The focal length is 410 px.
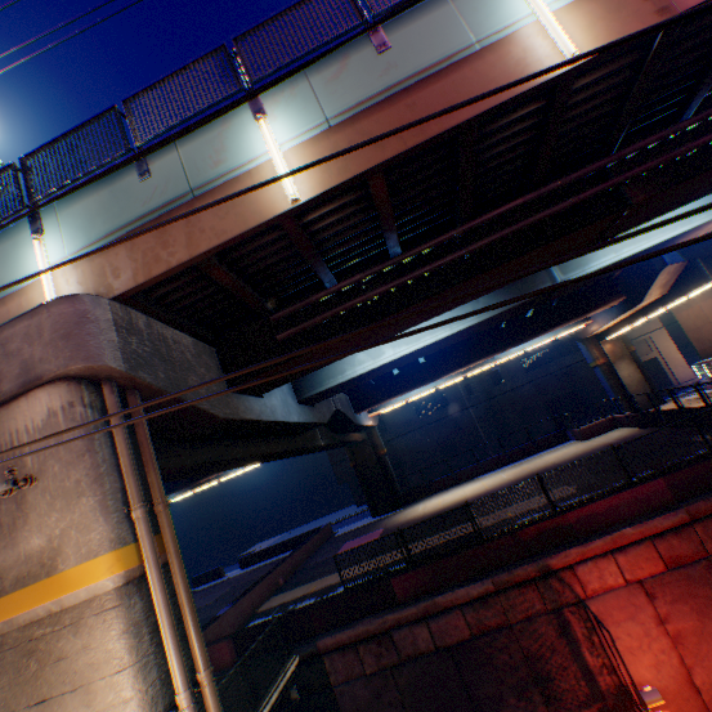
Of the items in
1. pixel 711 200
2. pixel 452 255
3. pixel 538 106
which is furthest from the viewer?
pixel 711 200

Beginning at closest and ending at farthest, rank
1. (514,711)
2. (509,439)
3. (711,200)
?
(514,711) < (711,200) < (509,439)

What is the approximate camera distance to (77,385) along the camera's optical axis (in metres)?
6.66

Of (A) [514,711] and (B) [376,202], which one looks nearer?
(B) [376,202]

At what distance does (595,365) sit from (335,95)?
33.7 m

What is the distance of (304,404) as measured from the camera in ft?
54.0

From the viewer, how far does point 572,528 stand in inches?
514

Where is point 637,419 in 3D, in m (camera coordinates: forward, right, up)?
(26.29, 17.75, -3.95)

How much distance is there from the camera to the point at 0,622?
6051 mm

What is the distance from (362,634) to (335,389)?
27.0 feet

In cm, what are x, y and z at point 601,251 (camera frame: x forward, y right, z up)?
(1458, 866, 368)

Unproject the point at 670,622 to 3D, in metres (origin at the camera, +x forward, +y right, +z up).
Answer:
(12.07, 8.99, -7.62)

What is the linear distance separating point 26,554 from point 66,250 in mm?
5364

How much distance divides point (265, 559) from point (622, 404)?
32.4 m

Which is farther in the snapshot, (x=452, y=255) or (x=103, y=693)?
(x=452, y=255)

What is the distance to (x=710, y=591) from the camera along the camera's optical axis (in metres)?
12.0

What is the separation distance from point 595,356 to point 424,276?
29.8 m

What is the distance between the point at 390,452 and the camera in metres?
46.6

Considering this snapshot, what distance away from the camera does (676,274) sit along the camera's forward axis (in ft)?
71.3

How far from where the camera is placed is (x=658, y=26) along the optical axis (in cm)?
259

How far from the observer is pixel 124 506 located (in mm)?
6441

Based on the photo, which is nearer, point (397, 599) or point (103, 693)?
point (103, 693)

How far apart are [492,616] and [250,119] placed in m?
14.9
